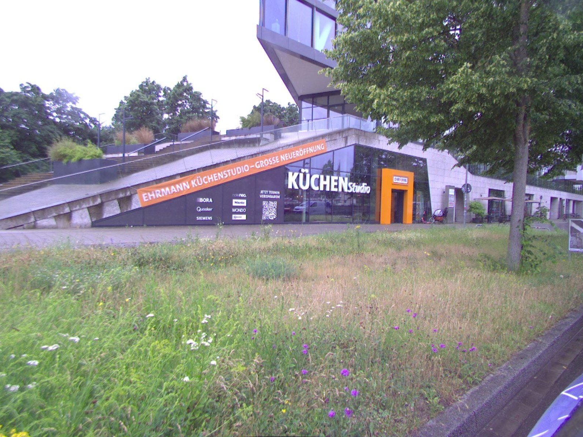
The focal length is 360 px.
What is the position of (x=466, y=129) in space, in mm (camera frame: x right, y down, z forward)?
(4144, -2025, 8642)

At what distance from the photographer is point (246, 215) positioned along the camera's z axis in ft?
64.2

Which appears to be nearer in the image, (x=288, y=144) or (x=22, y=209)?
(x=22, y=209)

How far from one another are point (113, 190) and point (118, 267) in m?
11.5

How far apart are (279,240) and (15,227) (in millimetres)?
10299

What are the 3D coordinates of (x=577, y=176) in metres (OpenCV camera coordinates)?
(51.31, -7.24, 66.12)

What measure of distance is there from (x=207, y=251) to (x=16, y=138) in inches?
1443

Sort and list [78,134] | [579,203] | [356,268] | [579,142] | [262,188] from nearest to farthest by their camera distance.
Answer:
[356,268], [579,142], [262,188], [78,134], [579,203]

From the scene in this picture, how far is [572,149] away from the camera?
53.8 feet

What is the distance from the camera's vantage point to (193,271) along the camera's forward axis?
6.26 m

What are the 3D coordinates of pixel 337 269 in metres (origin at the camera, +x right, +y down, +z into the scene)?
(0.86, 0.92, 6.80)

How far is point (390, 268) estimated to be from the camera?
6458mm

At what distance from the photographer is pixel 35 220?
1365 cm

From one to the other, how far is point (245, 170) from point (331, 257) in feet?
40.0

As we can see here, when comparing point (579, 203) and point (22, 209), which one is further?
point (579, 203)

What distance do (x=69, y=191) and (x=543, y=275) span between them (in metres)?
16.1

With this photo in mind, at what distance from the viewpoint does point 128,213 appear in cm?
1574

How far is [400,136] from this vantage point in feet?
33.3

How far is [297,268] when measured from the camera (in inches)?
259

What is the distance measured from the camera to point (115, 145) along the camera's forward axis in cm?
2558

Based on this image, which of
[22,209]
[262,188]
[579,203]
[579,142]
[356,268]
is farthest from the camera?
[579,203]

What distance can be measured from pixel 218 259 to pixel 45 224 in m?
10.4

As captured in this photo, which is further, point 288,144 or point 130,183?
point 288,144
